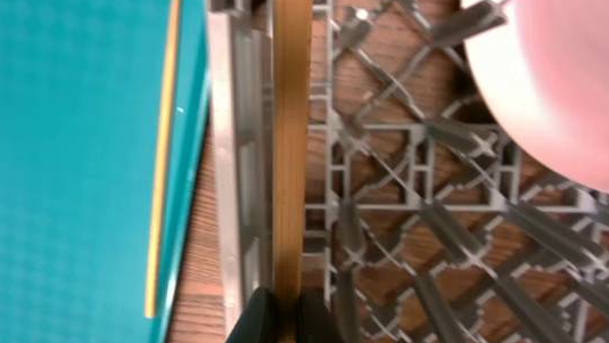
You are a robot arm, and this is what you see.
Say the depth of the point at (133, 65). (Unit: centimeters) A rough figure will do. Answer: Approximately 25 centimeters.
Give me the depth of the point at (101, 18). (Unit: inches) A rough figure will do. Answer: About 10 inches from the camera.
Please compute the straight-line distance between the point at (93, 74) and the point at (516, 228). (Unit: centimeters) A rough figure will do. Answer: roughly 31 centimeters
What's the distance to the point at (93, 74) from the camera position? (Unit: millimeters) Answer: It's roughly 252 millimeters from the lens.
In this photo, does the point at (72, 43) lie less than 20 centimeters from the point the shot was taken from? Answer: nope
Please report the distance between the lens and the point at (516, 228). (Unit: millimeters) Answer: 258 millimeters or so.
